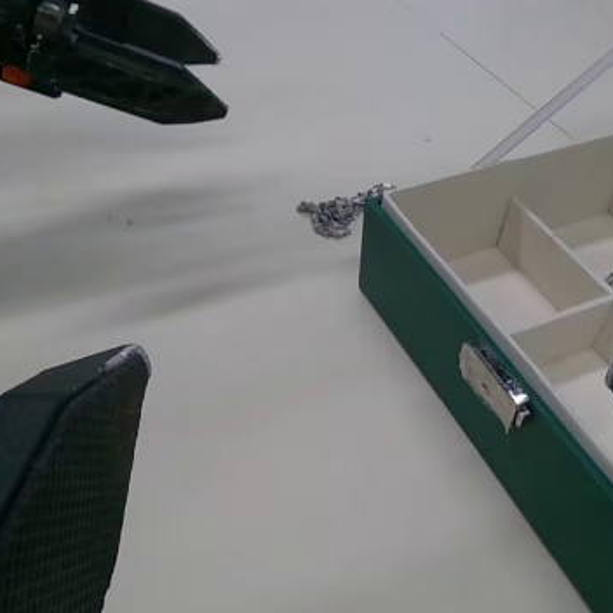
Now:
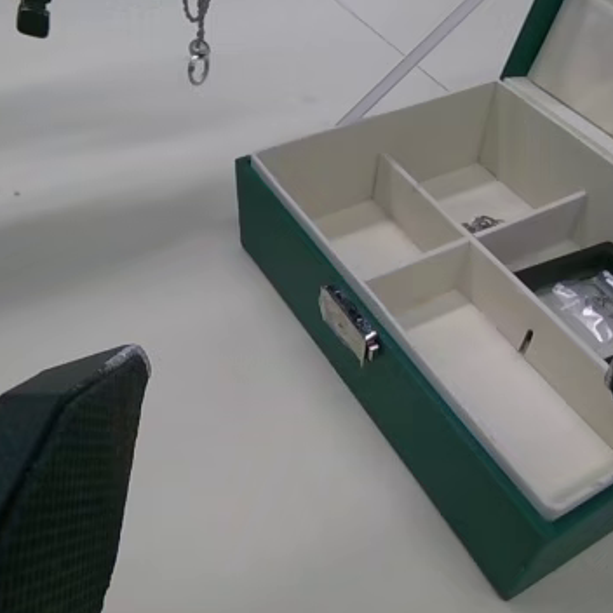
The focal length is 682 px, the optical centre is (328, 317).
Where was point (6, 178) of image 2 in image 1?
[119, 205]
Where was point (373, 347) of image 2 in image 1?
[523, 412]
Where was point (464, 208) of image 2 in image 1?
[597, 261]
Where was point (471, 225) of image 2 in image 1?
[609, 281]
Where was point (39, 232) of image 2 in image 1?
[151, 262]
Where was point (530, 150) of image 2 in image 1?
out of view
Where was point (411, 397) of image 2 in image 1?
[565, 472]
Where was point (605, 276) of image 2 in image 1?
out of view
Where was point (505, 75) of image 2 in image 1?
out of view
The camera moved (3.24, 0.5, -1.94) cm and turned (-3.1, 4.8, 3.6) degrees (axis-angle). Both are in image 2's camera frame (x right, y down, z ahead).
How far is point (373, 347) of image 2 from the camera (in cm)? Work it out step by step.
Same point in image 1: (523, 412)
Lens distortion: small
Corrected for the turn = (523, 412) rotated by (3.1, -4.8, -3.6) degrees = (466, 363)
Shift in x = 466 - 373 = 93 px
Pixels from centre = 466 - 328 = 138 px
Depth = (focal length * move right - pixels from centre * move ahead) / shift = (682 * 3.24 - 138 * (-1.94)) / 93 = (2209.68 - (-267.72)) / 93 = 2477.4 / 93 = 26.6 cm
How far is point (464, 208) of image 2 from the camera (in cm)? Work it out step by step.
Same point in image 1: (597, 261)
Lens distortion: small
Corrected for the turn = (597, 261) rotated by (3.1, -4.8, -3.6) degrees = (529, 211)
Shift in x = 529 - 464 = 65 px
Pixels from centre = 529 - 328 = 201 px
Depth = (focal length * move right - pixels from centre * move ahead) / shift = (682 * 3.24 - 201 * (-1.94)) / 65 = (2209.68 - (-389.94)) / 65 = 2599.62 / 65 = 40.0 cm
